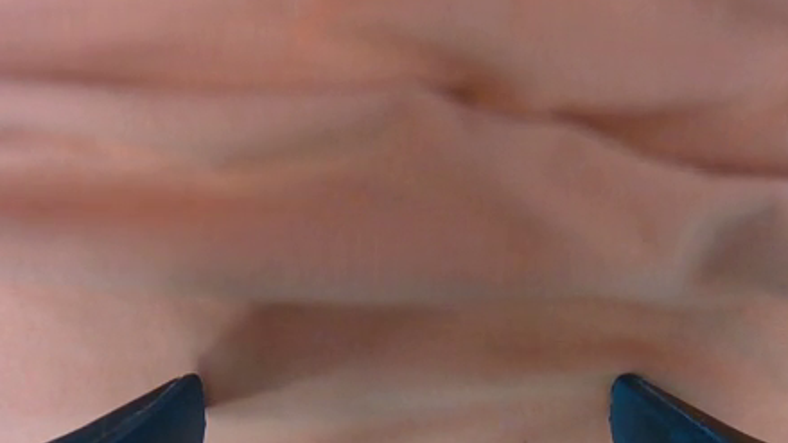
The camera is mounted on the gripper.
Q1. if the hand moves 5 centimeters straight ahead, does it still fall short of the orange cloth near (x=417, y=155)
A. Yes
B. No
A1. B

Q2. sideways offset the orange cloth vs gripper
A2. 0.2 centimeters right.

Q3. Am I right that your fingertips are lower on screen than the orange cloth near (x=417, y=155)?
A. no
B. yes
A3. B

